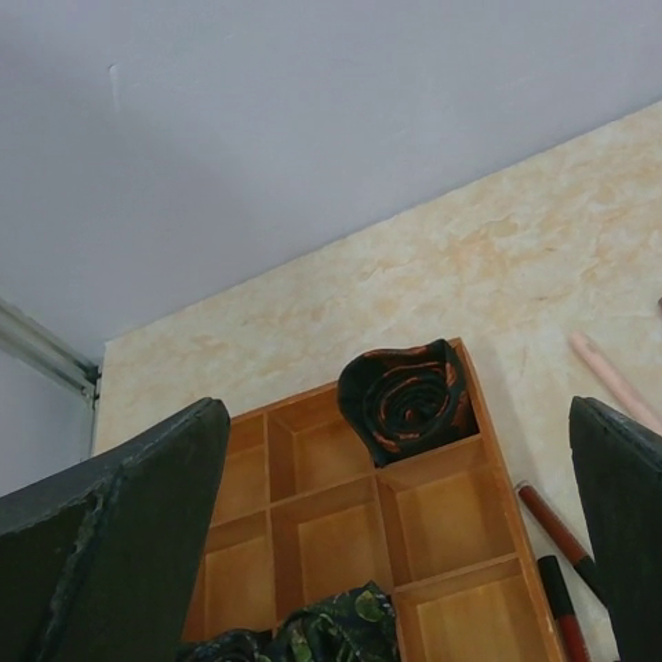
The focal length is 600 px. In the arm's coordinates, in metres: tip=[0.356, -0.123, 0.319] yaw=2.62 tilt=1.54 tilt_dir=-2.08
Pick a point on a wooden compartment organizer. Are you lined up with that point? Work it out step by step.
Wooden compartment organizer: at (327, 523)
Going straight down, the gripper lands at: (541, 626)
Offset right in the image ≈ -0.158 m
Offset up in the image ≈ 0.092 m
Image right, in the arm's axes = (cos(yaw), sin(yaw)) = (cos(2.62), sin(2.62)) = (-0.867, 0.498)
Image up, in the arm's axes = (-sin(yaw), cos(yaw)) = (-0.498, -0.867)
Move = offset right × image right + offset up × image up = -0.158 × (-0.867, 0.498) + 0.092 × (-0.498, -0.867) = (0.091, -0.158) m
Target = tip + move = (0.356, -0.123) + (0.091, -0.158) = (0.447, -0.281) m
Distance to move = √(0.091² + (-0.158)²) = 0.182 m
Lined up (within 0.02 m)? 0.182 ≥ 0.02, so no
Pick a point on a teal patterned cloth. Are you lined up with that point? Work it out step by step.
Teal patterned cloth: at (339, 630)
Going straight down, the gripper lands at: (541, 626)
Offset right in the image ≈ -0.111 m
Offset up in the image ≈ -0.002 m
Image right, in the arm's axes = (cos(yaw), sin(yaw)) = (cos(2.62), sin(2.62)) = (-0.867, 0.498)
Image up, in the arm's axes = (-sin(yaw), cos(yaw)) = (-0.498, -0.867)
Move = offset right × image right + offset up × image up = -0.111 × (-0.867, 0.498) + (-0.002) × (-0.498, -0.867) = (0.097, -0.054) m
Target = tip + move = (0.356, -0.123) + (0.097, -0.054) = (0.453, -0.177) m
Distance to move = √(0.097² + (-0.054)²) = 0.111 m
Lined up (within 0.02 m)? 0.111 ≥ 0.02, so no
